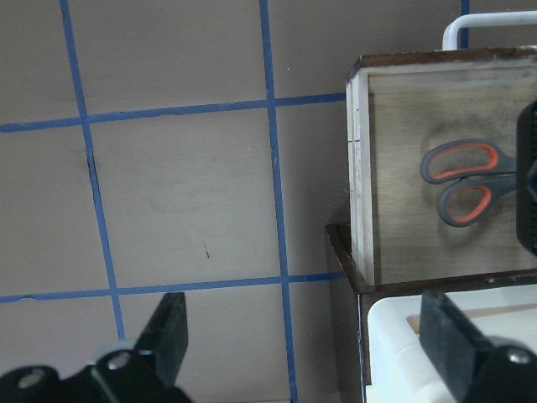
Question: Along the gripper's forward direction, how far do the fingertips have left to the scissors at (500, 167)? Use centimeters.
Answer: 23 cm

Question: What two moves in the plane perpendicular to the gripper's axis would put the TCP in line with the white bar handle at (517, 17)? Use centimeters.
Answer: Right: 19 cm, up: 16 cm

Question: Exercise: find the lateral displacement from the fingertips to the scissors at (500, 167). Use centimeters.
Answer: Right: 20 cm

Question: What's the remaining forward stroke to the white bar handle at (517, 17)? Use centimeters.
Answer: 22 cm

